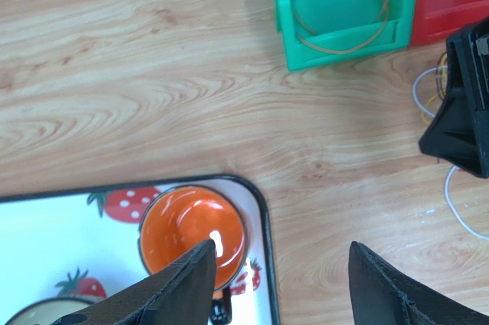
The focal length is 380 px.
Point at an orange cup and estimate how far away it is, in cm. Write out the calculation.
Location: (189, 216)
Endpoints: (143, 217), (245, 255)
Apparent size = sqrt((245 - 143)^2 + (255 - 217)^2) = 109 px
Actual size ≈ 8.7 cm
Distance = focal length * actual size / apparent size = 380 * 8.7 / 109 = 30.3 cm
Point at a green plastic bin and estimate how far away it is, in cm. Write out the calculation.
Location: (339, 14)
Endpoints: (280, 31), (411, 31)
Apparent size = 411 - 280 = 131 px
Actual size ≈ 12.4 cm
Distance = focal length * actual size / apparent size = 380 * 12.4 / 131 = 36.0 cm
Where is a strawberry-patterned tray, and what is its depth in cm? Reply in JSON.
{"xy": [32, 249], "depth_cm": 38.0}
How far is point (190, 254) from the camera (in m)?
0.126
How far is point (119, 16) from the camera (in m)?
0.390
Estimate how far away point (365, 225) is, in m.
0.389
